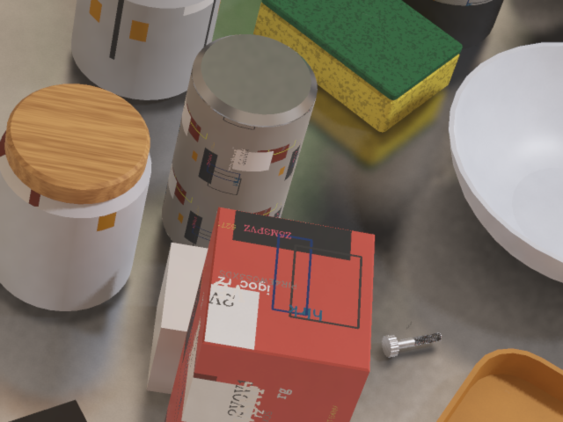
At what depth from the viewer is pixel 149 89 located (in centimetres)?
99.5

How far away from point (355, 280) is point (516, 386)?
0.241 metres

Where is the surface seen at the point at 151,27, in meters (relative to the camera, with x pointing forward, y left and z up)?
(0.956, 0.074, 0.104)

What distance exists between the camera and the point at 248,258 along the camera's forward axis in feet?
2.315

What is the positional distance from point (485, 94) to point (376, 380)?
20.5 cm

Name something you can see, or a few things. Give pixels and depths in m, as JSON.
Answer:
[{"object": "can", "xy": [237, 134], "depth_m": 0.854}, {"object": "bolt", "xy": [396, 345], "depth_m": 0.911}]

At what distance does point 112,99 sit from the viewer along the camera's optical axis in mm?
861

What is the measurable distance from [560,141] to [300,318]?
398 mm

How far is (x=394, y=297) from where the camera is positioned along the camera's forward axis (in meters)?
0.947

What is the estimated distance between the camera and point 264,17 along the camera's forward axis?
41.18 inches

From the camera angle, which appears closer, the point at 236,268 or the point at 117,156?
the point at 236,268

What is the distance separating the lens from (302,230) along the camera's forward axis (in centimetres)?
72.1

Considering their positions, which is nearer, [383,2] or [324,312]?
[324,312]

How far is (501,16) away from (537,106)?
11.0 centimetres

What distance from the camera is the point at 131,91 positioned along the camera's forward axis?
996 mm

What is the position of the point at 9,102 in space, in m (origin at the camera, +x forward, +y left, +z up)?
(0.987, 0.160, 0.064)

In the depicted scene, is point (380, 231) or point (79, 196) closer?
point (79, 196)

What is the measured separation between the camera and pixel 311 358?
678 millimetres
